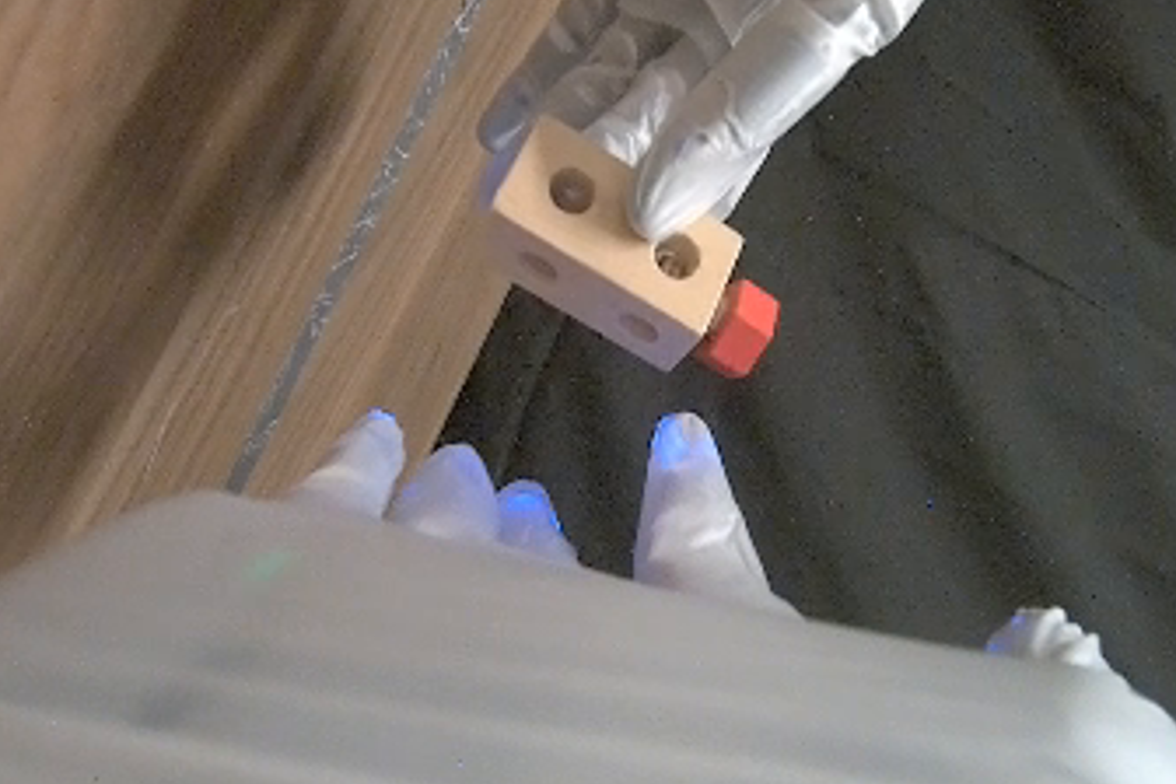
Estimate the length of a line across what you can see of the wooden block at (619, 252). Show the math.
Real span ≈ 6.7 cm
Opposite edges: (500, 178), (717, 314)
Span in pixels = √((717 − 500)² + (314 − 178)²) = 256 px
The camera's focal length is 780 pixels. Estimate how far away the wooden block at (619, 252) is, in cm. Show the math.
Distance = focal length × real span ÷ span in pixels = 780 × 6.7 ÷ 256 = 20.4 cm
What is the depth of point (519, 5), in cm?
44.1
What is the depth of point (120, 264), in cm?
25.0
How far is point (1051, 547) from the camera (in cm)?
63.4
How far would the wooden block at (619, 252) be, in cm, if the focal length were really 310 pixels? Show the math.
Distance = focal length × real span ÷ span in pixels = 310 × 6.7 ÷ 256 = 8.1 cm
